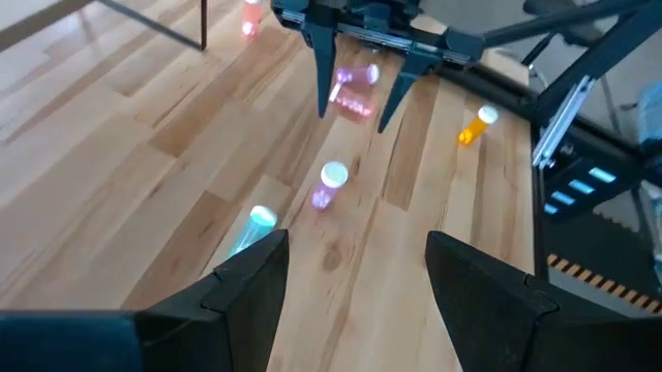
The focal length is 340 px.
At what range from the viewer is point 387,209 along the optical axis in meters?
0.41

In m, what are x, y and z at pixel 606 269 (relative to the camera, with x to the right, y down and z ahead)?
(1.294, 0.381, 1.567)

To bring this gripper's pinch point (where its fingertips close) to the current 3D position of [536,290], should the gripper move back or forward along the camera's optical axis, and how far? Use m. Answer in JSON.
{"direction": "back", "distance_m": 0.043}

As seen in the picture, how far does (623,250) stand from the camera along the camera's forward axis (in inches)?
65.78

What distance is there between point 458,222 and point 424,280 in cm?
10.1

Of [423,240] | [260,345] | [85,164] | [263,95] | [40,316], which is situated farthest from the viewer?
[263,95]

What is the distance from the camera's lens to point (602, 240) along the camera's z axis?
1663 mm

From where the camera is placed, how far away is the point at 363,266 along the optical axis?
0.36 m

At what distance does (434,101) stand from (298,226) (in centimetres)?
33.2

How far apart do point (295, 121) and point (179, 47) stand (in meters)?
0.19

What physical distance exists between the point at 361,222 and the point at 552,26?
40.2cm

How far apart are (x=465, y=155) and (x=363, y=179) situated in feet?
0.60

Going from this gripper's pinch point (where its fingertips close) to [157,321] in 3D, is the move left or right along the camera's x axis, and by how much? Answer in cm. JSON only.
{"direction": "left", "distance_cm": 3.0}

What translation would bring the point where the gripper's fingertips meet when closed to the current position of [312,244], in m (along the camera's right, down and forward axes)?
(-0.032, 0.040, 0.249)

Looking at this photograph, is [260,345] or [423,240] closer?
[260,345]

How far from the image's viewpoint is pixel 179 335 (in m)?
0.04

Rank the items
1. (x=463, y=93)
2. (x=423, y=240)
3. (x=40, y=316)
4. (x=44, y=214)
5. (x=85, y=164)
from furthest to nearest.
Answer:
(x=463, y=93) > (x=423, y=240) > (x=85, y=164) > (x=44, y=214) > (x=40, y=316)

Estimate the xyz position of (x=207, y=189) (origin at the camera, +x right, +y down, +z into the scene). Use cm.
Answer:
(-13.4, 0.1, 35.6)

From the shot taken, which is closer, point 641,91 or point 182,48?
point 182,48

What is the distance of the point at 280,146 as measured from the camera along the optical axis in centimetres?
41.3

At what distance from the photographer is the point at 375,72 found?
0.51 meters

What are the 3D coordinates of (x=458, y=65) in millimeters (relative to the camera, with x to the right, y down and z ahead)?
(110, -108, 291)

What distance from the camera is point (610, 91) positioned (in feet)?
8.88

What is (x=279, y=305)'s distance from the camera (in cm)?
9.4

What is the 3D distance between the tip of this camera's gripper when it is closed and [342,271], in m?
0.25

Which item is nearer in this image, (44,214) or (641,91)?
(44,214)

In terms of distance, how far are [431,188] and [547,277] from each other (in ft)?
0.60
